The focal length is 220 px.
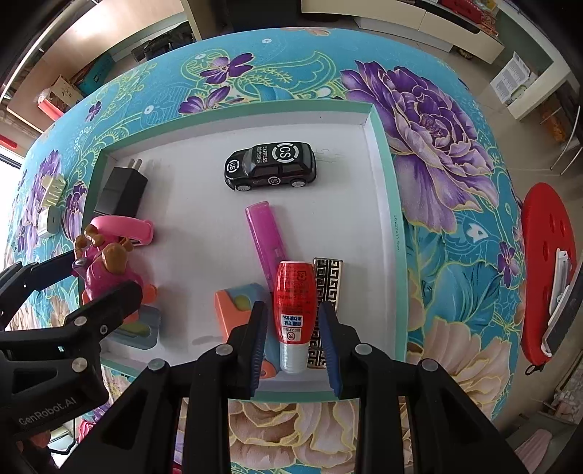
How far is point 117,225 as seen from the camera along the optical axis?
134mm

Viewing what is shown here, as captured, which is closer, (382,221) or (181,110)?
(382,221)

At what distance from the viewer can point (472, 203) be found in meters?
0.163

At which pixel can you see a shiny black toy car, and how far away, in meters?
(272, 166), 0.150 meters

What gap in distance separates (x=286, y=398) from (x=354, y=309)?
8.3 cm

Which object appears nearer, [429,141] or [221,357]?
[221,357]

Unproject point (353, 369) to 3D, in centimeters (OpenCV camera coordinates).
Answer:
(2.3, 4.3, 7.0)

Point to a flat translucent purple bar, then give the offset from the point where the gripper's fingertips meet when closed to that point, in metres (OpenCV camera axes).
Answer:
(266, 237), offset (-0.018, -0.046, 0.031)

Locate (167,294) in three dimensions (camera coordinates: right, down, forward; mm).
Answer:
(-106, 37, 169)

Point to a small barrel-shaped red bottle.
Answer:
(294, 299)

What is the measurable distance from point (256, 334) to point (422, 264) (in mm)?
143

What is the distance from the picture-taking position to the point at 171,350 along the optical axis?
0.535ft

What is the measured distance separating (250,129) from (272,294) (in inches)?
5.79

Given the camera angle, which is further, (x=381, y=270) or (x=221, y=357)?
(x=381, y=270)

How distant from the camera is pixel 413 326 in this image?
15.4 centimetres

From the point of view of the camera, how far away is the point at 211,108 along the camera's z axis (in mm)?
190

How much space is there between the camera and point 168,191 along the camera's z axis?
0.180m

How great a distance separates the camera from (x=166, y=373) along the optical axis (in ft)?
0.200

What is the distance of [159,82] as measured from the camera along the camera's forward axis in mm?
197
